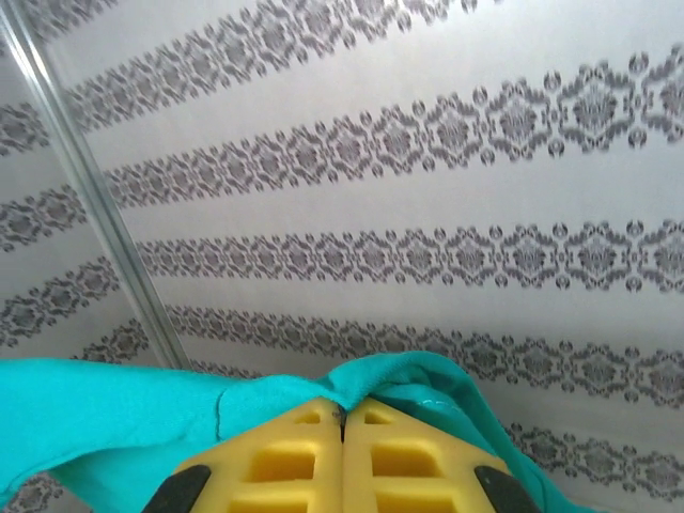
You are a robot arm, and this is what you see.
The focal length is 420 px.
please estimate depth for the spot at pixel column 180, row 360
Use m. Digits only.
0.870
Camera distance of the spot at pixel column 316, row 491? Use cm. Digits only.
5.8
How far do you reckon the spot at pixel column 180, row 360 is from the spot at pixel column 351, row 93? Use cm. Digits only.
67.2
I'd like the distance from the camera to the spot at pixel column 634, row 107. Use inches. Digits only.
12.9
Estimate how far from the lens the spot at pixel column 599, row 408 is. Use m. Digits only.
0.457
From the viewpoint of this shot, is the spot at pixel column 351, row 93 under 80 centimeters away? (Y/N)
Y
